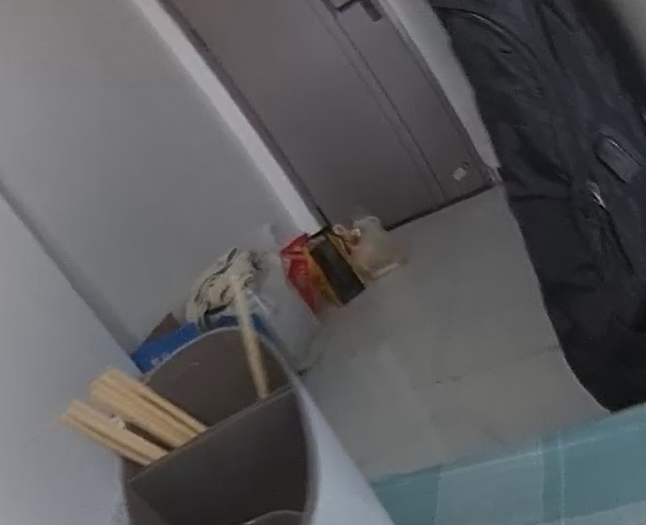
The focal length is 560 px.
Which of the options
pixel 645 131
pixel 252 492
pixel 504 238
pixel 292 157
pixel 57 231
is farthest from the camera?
pixel 292 157

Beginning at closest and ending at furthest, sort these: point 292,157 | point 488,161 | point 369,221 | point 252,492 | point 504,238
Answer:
1. point 252,492
2. point 504,238
3. point 369,221
4. point 488,161
5. point 292,157

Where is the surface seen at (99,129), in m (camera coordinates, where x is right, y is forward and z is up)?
(-0.747, 1.834, 0.506)

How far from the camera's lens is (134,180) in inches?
73.86

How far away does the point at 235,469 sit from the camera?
0.258 meters

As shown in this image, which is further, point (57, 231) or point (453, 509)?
point (57, 231)

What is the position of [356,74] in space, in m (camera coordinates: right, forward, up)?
(0.163, 2.474, 0.871)

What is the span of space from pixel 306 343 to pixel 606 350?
4.489 ft

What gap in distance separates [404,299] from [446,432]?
2.585ft

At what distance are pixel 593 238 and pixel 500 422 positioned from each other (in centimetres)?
71.4

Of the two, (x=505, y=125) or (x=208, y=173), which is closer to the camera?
(x=505, y=125)

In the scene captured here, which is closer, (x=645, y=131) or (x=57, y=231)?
(x=645, y=131)

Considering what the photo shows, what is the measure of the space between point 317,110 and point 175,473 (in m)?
2.476

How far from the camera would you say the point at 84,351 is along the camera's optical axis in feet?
4.448

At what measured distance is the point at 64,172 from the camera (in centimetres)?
161.0

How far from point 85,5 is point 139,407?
7.717 feet

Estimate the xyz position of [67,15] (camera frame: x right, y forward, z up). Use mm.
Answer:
(-952, 1961, 1069)

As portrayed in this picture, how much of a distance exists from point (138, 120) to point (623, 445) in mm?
2064

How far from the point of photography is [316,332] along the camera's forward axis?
1.856 meters

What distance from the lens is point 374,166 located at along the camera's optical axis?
8.693ft

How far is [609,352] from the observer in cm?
45.9

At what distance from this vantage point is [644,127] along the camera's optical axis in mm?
383

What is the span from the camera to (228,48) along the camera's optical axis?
8.361ft
